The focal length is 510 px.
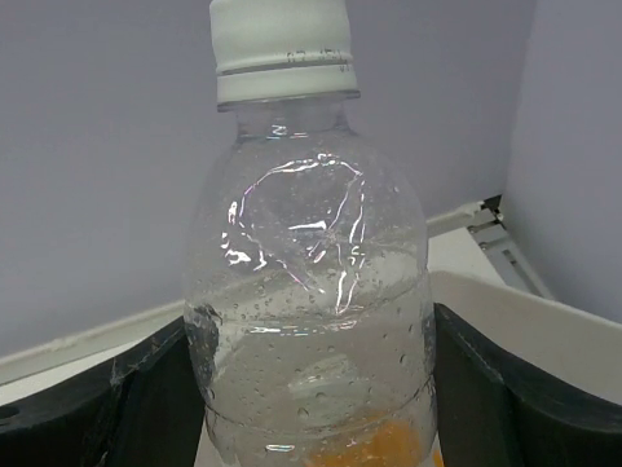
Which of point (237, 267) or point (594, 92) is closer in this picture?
point (237, 267)

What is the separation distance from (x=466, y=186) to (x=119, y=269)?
1.339 ft

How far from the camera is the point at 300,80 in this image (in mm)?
116

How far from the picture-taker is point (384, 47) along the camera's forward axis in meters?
0.452

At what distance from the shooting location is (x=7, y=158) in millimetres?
433

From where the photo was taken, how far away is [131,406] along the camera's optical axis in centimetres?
9.1

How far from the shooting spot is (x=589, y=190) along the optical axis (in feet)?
1.513

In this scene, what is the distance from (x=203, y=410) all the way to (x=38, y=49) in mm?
349

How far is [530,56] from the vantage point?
487mm

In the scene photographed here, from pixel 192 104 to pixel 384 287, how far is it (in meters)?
0.366

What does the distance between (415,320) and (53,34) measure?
36.5 cm

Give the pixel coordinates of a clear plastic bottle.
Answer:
[312,313]

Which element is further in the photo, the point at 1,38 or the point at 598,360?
the point at 1,38

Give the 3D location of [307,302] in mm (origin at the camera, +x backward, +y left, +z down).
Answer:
(-114, 1, 15)

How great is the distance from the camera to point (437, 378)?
132 mm

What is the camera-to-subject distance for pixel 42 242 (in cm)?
50.2

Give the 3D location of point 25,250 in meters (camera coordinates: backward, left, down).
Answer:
(-0.503, 0.275, 0.016)
